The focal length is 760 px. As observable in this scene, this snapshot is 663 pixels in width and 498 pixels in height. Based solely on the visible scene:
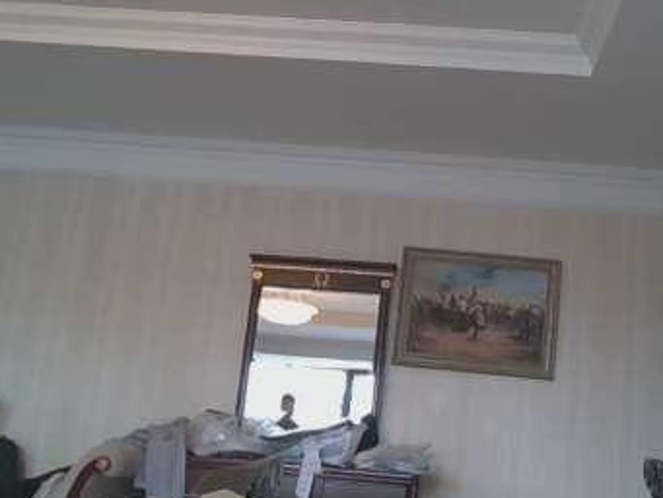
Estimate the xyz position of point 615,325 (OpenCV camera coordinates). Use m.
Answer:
(1.435, 0.387, 3.698)

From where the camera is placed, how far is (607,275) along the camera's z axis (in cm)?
377.3

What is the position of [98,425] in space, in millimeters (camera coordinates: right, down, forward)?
(-1162, 891, 3941)

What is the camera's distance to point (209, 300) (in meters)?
4.04

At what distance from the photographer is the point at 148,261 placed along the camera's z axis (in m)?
4.14

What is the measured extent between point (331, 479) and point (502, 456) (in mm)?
919

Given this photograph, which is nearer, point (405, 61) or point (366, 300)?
point (405, 61)

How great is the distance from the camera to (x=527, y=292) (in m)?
3.80

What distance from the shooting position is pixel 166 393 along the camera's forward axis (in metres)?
3.93

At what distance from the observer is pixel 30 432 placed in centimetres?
398.0

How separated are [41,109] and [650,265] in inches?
125.98

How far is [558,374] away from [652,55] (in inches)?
63.44

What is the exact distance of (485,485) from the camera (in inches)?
141.02

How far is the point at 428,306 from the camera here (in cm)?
385.2

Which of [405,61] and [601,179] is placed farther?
[601,179]

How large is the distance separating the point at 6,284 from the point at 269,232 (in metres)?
1.41

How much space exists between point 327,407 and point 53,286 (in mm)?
1595

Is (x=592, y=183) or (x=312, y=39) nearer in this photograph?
(x=312, y=39)

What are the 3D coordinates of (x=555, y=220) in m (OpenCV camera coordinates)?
(1.169, -0.148, 3.888)

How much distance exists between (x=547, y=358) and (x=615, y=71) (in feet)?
4.78

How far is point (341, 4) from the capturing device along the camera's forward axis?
3.06 metres
